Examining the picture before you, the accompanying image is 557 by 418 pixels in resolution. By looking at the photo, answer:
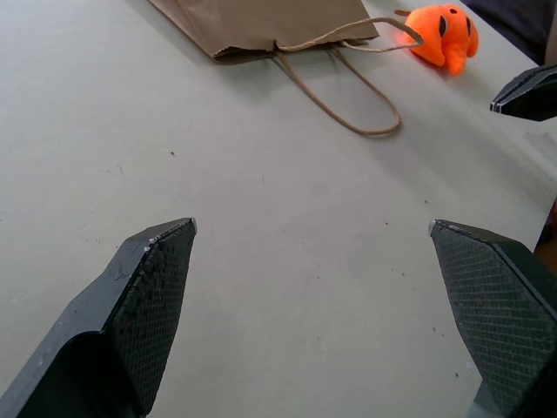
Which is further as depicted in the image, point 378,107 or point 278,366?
point 378,107

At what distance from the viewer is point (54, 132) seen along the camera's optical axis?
156 mm

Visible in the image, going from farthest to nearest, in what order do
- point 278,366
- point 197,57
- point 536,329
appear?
point 197,57 > point 278,366 > point 536,329

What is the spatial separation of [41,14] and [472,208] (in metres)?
0.31

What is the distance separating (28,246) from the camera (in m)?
0.12

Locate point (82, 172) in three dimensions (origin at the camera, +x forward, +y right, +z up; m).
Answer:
(0.150, -0.087, 0.016)

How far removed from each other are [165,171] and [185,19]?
0.421 ft

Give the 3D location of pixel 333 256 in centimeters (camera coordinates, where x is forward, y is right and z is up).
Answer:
(18.2, 2.9, -2.5)

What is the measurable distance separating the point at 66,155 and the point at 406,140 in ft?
0.77

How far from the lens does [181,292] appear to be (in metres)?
0.09

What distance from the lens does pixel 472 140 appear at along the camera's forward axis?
1.068 ft

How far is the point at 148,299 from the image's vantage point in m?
0.07

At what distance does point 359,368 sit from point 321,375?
20 millimetres

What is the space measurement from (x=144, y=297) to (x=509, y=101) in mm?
233

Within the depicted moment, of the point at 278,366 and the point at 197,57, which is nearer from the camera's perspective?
the point at 278,366

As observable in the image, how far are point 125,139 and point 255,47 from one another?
0.13m

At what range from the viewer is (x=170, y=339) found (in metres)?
0.08

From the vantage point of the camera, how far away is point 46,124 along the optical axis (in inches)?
6.18

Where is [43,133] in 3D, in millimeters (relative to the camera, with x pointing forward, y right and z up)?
(154, -107, 35)

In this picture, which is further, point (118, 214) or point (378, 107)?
point (378, 107)

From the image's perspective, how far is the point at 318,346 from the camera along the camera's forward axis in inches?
5.92

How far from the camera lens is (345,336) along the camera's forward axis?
15.9cm

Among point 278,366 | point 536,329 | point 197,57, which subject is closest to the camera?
point 536,329
